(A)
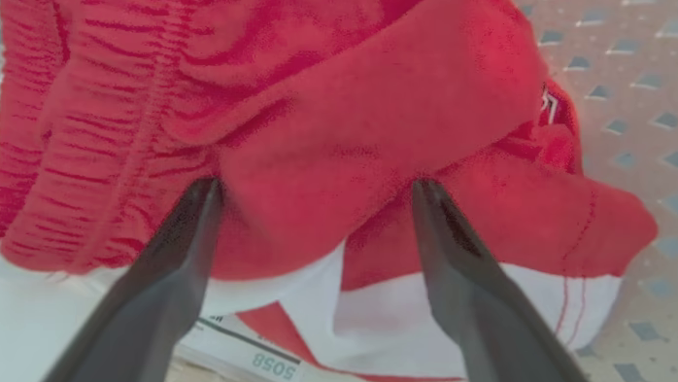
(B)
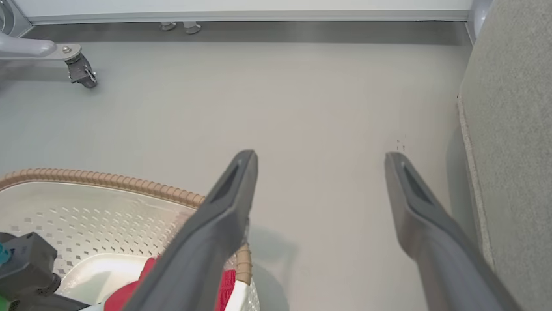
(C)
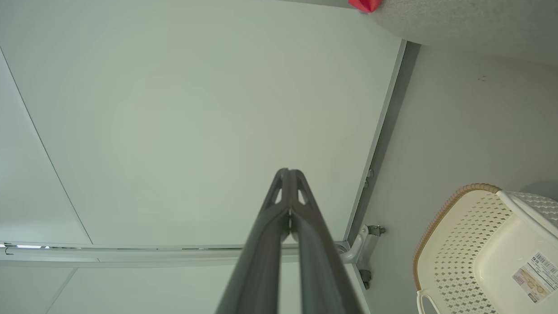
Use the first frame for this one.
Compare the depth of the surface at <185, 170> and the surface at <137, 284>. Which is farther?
surface at <185, 170>
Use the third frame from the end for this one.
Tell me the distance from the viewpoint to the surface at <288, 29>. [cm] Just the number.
9.6
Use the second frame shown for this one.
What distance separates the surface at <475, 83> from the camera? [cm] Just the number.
27.8
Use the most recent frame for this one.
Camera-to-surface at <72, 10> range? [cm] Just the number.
55.8
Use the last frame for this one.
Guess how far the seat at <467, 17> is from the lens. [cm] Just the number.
19.6
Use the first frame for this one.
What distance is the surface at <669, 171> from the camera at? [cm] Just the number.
13.9
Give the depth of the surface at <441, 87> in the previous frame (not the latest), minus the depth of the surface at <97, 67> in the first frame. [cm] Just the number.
40.6
